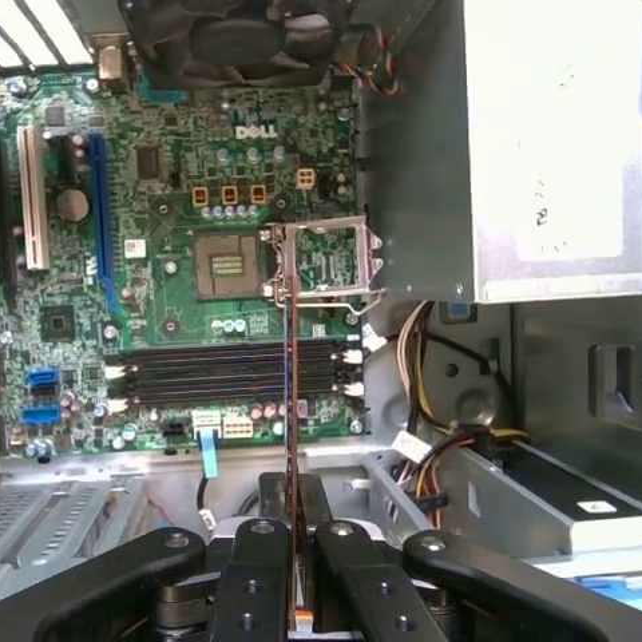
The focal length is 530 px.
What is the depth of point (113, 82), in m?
0.311
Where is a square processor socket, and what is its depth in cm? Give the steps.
Pixel: (224, 257)
Opposite edges: (195, 266), (258, 266)
Apparent size = 258 - 195 = 63 px
Actual size ~ 4.0 cm
Distance = focal length * actual size / apparent size = 530 * 4.0 / 63 = 33.7 cm
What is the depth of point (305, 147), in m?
0.337
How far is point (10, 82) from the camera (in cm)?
32.2
